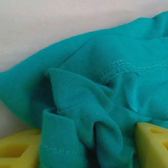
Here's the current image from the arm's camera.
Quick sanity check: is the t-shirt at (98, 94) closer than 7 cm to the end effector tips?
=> Yes.
